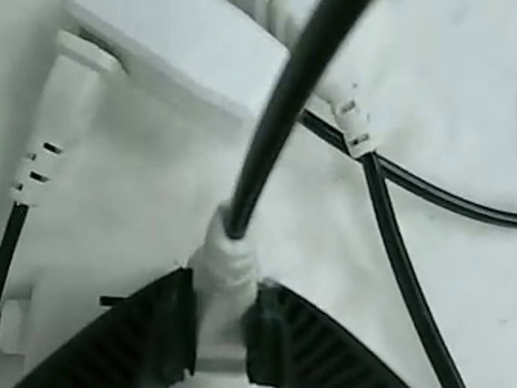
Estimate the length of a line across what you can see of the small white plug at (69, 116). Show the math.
Physical size ≈ 3.5 cm
Edge pixels: (50, 182), (92, 43)
Size in the image = √((92 - 50)² + (182 - 43)²) = 145 px
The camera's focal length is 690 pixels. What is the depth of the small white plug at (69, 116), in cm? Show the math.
Distance from the camera = focal length · physical size / size in the image = 690 · 3.5 / 145 = 16.7 cm
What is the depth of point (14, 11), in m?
0.18
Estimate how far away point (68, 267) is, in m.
0.17
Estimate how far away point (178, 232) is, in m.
0.17
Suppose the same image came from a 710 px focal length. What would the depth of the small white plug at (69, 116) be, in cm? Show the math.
Distance from the camera = focal length · physical size / size in the image = 710 · 3.5 / 145 = 17.1 cm
